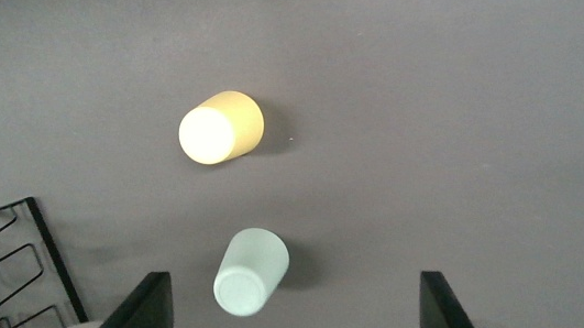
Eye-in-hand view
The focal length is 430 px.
Before I pick it up, is the cup at (254, 262) wider than 4 centimeters? (Y/N)
=> Y
